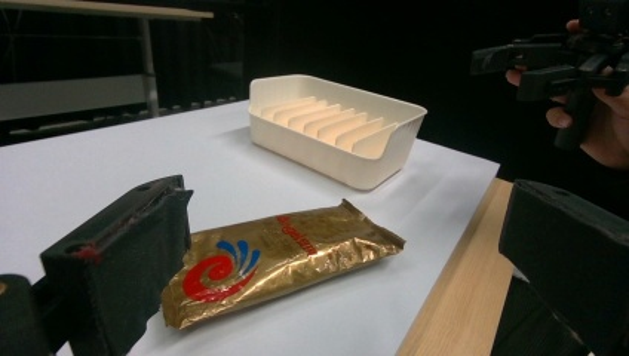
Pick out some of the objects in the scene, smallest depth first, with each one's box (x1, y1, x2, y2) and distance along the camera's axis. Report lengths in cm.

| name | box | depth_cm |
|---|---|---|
| gold foil packet | [162, 199, 405, 329] | 23.6 |
| white plastic storage box | [249, 74, 427, 190] | 42.7 |

